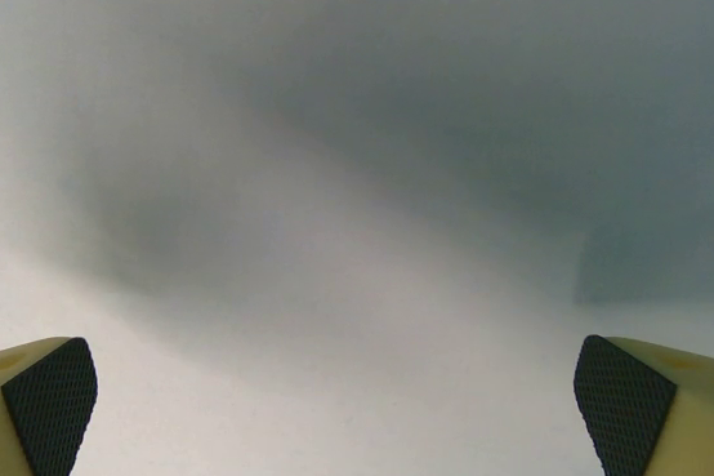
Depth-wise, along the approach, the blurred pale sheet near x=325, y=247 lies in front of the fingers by 0.7 inches.
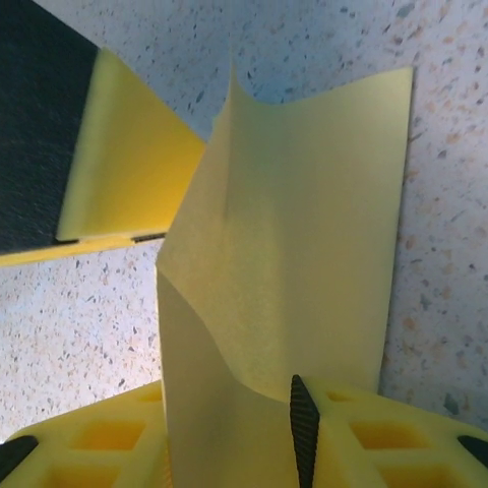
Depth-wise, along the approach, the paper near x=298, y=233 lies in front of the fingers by 1.7 inches.
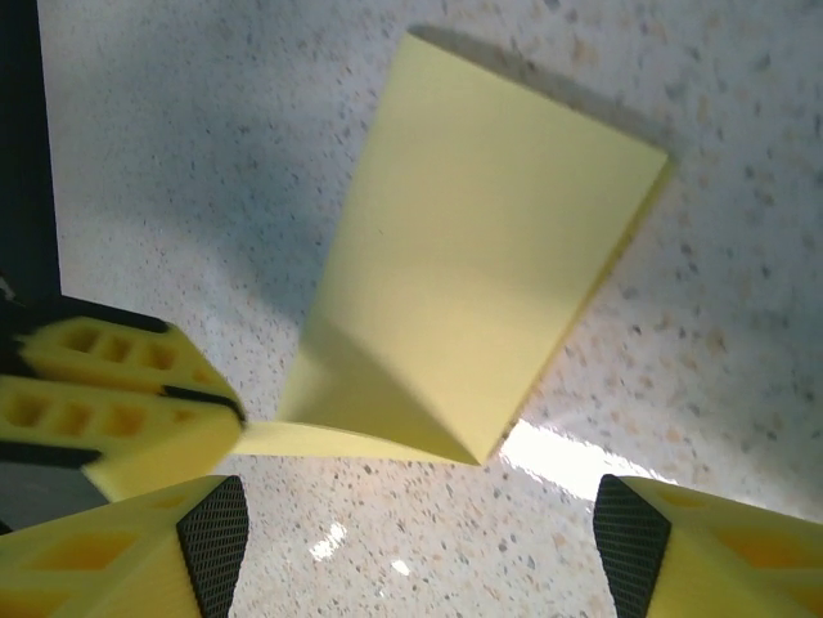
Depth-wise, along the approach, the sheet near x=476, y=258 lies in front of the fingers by 2.7 inches.
